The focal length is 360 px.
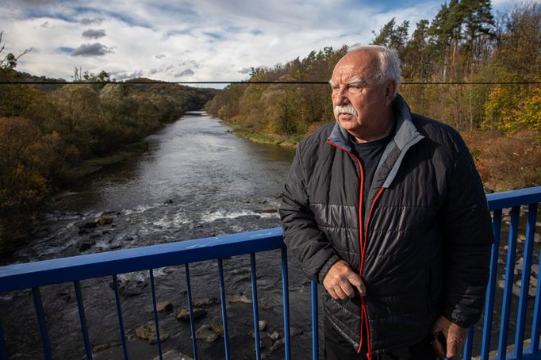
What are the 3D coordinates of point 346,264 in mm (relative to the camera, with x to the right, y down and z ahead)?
(303, 337, 1455)

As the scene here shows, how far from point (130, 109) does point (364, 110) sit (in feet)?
148

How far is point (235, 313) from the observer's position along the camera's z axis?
7.64 metres

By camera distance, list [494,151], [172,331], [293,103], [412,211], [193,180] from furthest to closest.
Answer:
[293,103] → [193,180] → [494,151] → [172,331] → [412,211]

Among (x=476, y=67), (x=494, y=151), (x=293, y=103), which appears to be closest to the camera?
(x=494, y=151)

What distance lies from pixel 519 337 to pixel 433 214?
1.46 meters

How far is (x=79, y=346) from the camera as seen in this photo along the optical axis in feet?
22.9

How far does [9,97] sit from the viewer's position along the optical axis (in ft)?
68.5

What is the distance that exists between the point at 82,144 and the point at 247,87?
131 feet

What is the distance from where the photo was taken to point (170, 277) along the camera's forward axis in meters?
9.30

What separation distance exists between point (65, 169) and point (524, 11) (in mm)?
25982

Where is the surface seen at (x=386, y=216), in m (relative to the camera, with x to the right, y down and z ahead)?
(0.45, 0.14, 1.40)

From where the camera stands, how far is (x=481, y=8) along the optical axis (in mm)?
31375

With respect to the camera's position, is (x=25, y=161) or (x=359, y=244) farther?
(x=25, y=161)

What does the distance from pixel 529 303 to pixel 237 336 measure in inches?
233

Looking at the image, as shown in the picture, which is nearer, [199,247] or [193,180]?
[199,247]

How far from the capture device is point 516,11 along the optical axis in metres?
19.9

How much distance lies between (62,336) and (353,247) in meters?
7.78

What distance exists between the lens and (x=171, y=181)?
2012cm

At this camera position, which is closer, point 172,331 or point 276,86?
point 172,331

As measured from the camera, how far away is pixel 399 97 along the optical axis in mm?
1596

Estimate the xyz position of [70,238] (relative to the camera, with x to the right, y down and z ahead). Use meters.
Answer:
(-6.69, 1.96, 12.22)

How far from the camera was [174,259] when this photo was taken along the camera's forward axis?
59.8 inches
